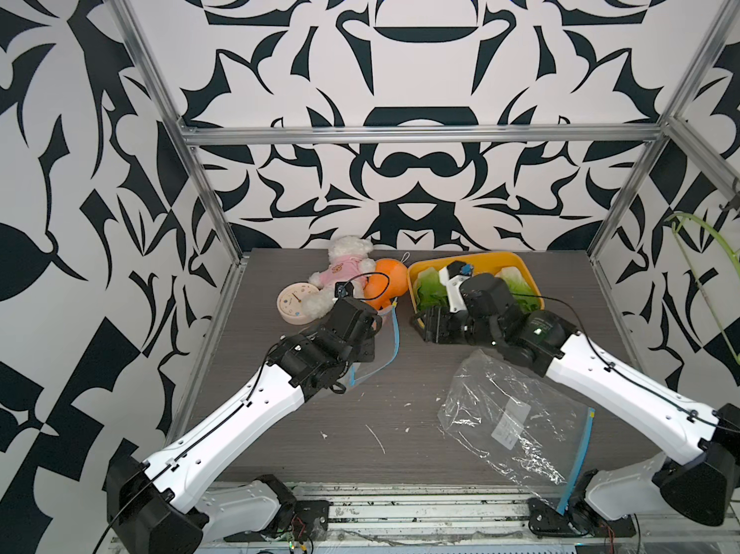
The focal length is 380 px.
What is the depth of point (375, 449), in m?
0.847
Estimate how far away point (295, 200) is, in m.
1.119
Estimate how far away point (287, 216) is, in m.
1.174
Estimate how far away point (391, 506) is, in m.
0.781
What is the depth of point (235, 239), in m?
1.222
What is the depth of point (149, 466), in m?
0.406
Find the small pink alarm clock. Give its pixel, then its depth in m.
(290, 308), 1.051 m
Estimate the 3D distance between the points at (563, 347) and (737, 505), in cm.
65.0
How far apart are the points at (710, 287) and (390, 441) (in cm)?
78.3
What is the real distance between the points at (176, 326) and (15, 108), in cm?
53.5
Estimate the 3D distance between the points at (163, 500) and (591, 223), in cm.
125.2
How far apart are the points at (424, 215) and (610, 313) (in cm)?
62.6
